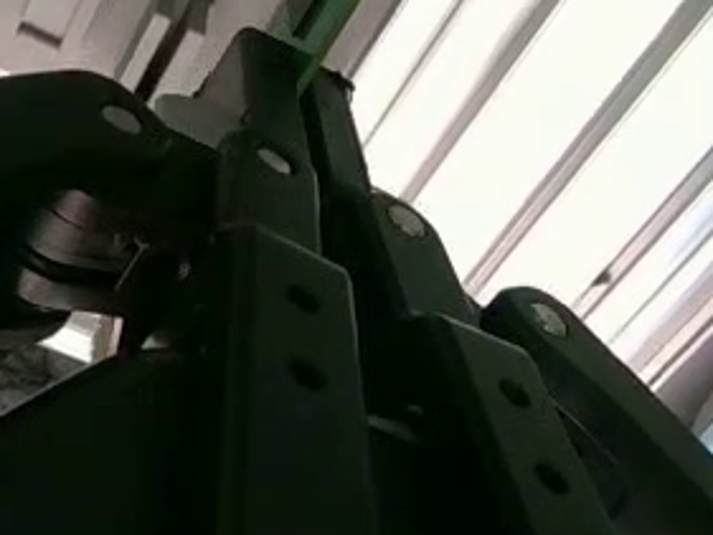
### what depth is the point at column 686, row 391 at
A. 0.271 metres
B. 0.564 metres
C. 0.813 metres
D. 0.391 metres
D.

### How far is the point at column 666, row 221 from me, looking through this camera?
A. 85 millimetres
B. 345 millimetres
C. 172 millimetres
B.

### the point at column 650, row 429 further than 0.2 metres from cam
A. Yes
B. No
B.

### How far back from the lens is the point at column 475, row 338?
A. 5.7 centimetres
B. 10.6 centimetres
B.

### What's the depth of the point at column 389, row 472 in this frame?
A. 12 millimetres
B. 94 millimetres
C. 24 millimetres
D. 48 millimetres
B.

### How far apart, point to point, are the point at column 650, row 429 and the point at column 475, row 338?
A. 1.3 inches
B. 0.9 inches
B.

